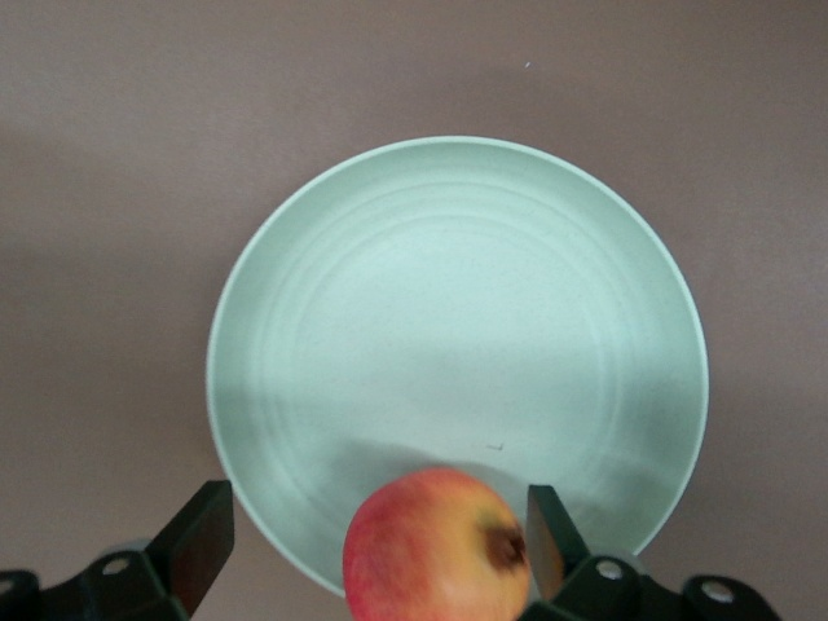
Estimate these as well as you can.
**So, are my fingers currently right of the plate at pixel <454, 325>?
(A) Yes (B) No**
B

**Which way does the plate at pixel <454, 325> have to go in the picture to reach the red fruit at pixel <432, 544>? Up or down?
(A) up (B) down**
B

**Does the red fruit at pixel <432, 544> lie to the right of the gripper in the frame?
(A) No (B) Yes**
B

